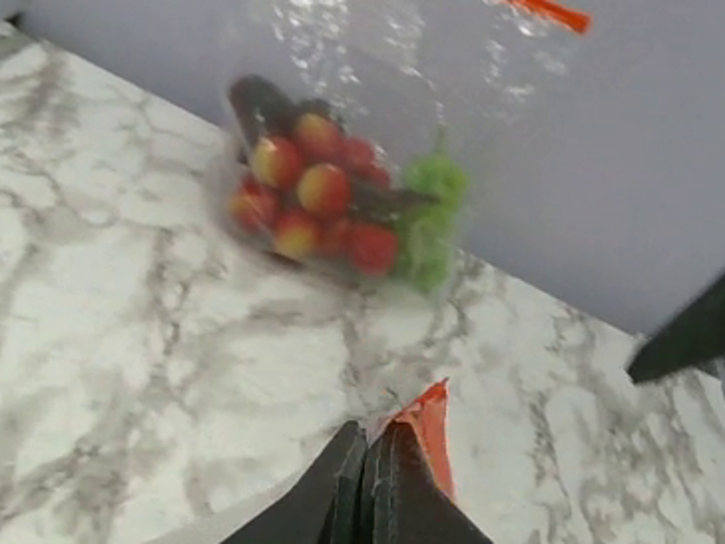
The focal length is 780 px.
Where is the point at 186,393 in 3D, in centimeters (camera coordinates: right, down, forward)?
(-10.4, 7.2, 46.5)

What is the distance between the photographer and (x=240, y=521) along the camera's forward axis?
1.347 feet

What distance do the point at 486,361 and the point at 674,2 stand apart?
325mm

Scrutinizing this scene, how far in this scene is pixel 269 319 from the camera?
0.546 m

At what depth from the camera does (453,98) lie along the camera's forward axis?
0.574 metres

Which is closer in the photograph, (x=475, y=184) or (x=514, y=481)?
(x=514, y=481)

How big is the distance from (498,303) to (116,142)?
344 millimetres

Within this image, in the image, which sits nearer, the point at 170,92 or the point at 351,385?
the point at 351,385

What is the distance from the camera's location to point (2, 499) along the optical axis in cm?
36.9

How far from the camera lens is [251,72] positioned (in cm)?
57.5

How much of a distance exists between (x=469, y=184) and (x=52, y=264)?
0.294 meters

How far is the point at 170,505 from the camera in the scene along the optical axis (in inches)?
15.82

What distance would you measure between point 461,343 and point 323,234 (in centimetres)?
14.0

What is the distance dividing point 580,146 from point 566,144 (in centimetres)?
1.3

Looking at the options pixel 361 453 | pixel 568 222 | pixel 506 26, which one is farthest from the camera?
pixel 568 222

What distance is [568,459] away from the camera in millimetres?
563

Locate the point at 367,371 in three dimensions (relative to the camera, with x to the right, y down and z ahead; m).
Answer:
(0.004, 0.070, 0.547)

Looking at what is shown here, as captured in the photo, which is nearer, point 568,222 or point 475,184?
point 475,184

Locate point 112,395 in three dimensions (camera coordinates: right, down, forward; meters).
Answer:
(-0.140, 0.070, 0.442)

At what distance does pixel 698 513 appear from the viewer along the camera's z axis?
0.578 metres

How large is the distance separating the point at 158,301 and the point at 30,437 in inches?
5.33

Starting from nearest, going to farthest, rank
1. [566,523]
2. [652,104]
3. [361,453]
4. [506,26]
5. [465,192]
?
1. [361,453]
2. [566,523]
3. [506,26]
4. [465,192]
5. [652,104]

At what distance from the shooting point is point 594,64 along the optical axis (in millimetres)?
669
